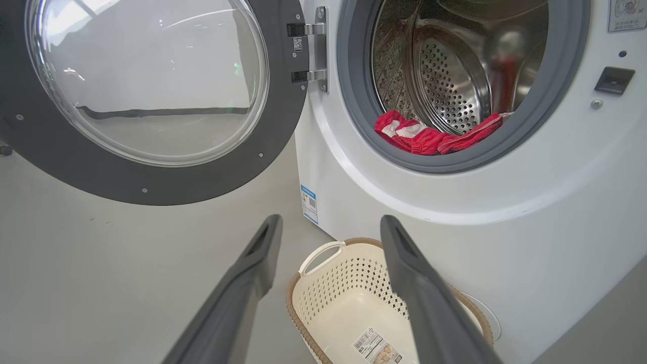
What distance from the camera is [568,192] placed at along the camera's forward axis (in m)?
0.25

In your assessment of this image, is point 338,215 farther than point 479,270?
Yes

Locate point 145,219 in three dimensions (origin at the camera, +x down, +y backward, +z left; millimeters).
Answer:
(122, -760, 550)

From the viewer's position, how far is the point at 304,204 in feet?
2.29

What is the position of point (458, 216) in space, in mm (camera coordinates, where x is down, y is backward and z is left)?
(53, -359, -201)

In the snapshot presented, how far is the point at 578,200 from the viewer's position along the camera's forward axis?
23.8 cm

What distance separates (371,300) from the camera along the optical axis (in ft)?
1.64

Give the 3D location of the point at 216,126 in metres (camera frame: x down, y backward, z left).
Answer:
(-0.092, -0.419, 0.179)

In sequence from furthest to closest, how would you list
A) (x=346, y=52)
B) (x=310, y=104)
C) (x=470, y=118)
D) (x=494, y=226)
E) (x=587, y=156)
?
(x=470, y=118), (x=310, y=104), (x=346, y=52), (x=494, y=226), (x=587, y=156)

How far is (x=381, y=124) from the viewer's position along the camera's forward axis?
0.44 meters

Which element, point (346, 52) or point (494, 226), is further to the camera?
point (346, 52)

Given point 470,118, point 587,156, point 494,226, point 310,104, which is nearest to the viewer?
point 587,156

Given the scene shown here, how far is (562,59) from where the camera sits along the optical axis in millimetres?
221

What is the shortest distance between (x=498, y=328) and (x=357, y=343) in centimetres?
22.7

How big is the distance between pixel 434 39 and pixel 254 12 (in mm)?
458

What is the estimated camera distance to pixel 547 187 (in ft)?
0.87

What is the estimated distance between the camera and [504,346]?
36.3 centimetres

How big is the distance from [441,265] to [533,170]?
0.20m

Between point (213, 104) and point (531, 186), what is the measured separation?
45.9 cm

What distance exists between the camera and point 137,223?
2.447ft

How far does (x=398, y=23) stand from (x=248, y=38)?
345mm

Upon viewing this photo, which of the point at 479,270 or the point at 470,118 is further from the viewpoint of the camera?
the point at 470,118

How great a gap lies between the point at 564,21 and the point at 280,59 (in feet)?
1.17
